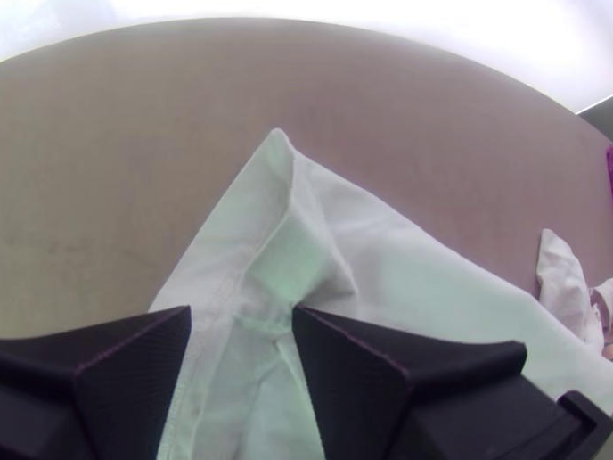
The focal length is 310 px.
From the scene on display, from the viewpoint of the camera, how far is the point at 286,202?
5.80 inches

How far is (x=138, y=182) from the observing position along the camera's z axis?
134mm

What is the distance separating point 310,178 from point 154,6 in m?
0.19

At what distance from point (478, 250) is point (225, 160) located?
172 millimetres

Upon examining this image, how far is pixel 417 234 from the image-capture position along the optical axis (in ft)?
0.56

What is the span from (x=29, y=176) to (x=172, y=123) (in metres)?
0.09

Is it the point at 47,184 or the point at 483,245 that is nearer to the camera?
the point at 47,184

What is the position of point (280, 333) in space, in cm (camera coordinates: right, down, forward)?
(-1.1, 4.8, 13.6)

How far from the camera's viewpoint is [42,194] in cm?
11.7

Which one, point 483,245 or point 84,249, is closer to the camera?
point 84,249

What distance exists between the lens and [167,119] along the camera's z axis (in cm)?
14.2

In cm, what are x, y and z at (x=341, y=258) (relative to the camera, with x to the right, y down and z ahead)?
(1.8, 1.4, 15.2)

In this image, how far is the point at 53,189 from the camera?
12.0 centimetres

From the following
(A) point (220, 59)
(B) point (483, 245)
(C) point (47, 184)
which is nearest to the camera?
(C) point (47, 184)

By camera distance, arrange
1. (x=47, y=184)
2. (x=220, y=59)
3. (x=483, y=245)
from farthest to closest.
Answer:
(x=483, y=245)
(x=220, y=59)
(x=47, y=184)

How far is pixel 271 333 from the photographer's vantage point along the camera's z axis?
0.14 m

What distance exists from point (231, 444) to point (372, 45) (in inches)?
10.25

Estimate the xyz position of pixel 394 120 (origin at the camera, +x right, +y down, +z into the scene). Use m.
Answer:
(0.058, -0.068, 0.181)

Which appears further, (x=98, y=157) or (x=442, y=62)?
(x=442, y=62)

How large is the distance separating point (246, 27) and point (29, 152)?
6.06 inches

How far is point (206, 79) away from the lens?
151 mm

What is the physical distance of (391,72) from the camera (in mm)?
188

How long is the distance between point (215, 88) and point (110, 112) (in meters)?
0.06
